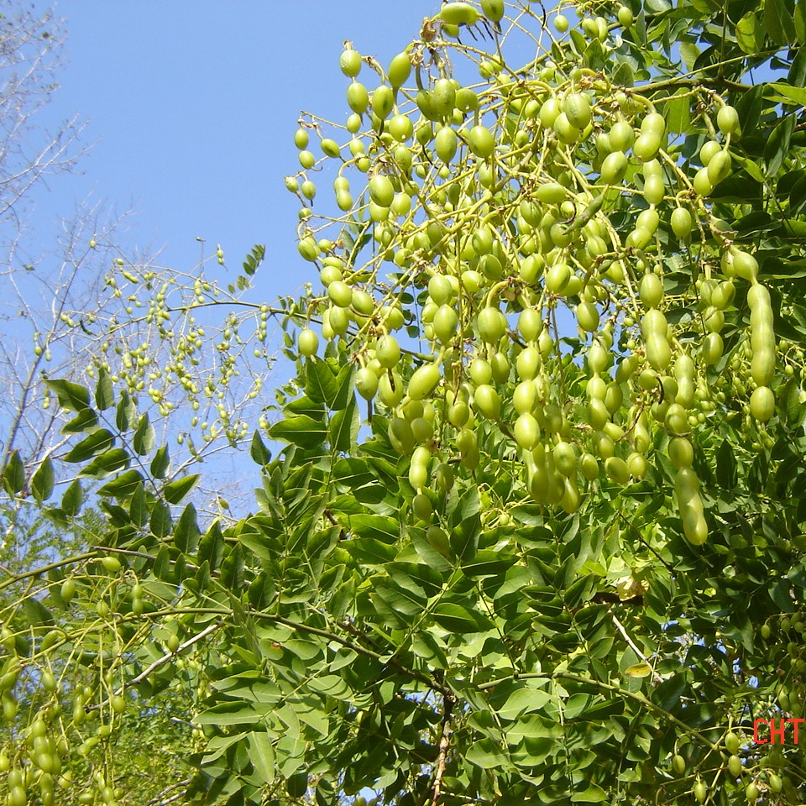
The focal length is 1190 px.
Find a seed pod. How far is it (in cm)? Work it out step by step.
Position in the image: (690, 505)
Opposite edges: (683, 468), (698, 545)
Size in the image = √((698 − 683)² + (545 − 468)²) = 78 px
Physical size ≈ 2.7 cm
Distance from the camera = focal length × physical size ÷ size in the image = 1190 × 2.7 ÷ 78 = 41.2 cm
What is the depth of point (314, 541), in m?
0.561
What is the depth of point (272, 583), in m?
0.545
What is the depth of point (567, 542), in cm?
57.9
